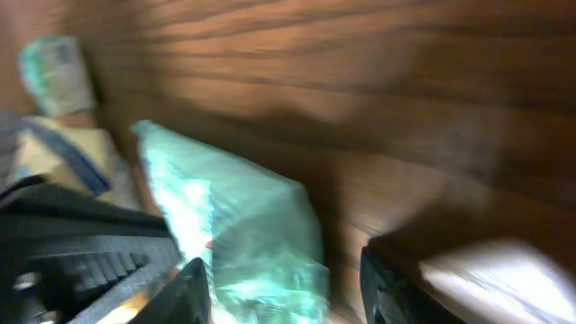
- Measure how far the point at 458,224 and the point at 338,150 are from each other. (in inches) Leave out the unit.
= 1.3
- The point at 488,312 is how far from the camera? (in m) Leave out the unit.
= 0.074
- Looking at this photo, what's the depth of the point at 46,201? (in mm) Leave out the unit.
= 143
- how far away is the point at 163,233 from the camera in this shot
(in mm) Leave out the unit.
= 148
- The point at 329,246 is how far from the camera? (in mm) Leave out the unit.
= 106
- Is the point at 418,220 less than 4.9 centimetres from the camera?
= no
